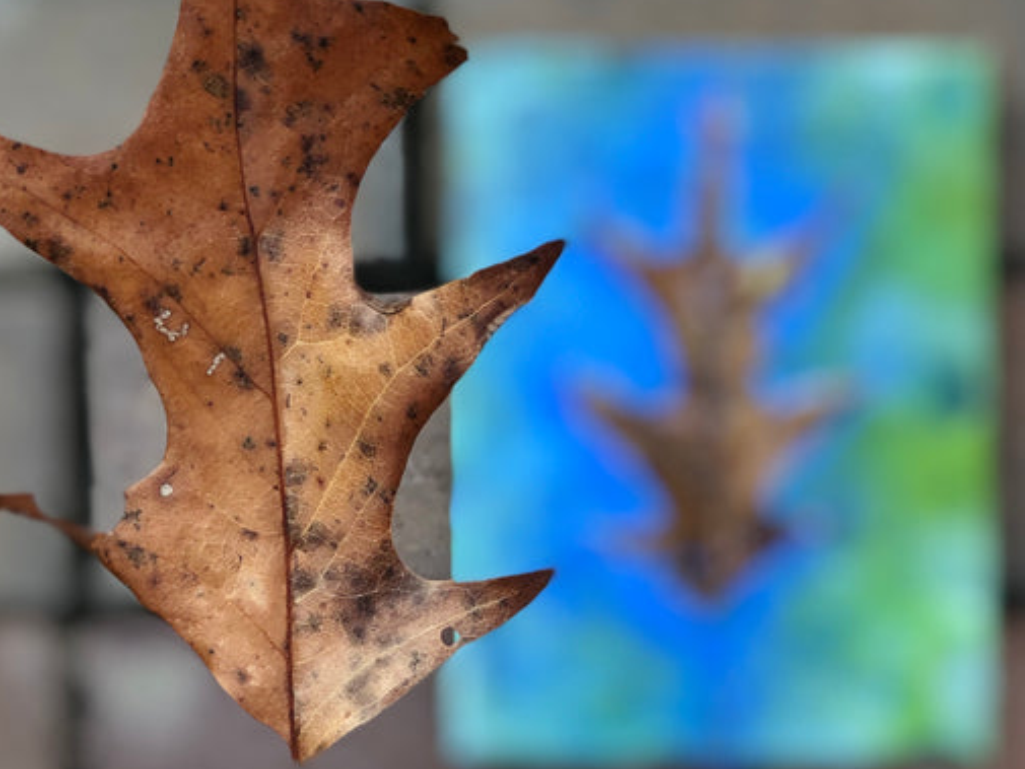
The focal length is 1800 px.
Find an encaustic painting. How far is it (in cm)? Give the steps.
Position in the image: (733, 406)
Edge pixels: (727, 47), (727, 765)
Span in the image = 765 - 47 = 718 px
Physical span ≈ 24.1 cm
Depth = focal length * physical span / span in the image = 1800 * 24.1 / 718 = 60.4 cm
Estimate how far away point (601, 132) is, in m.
0.61
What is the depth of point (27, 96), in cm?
63.2
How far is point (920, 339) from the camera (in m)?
0.61
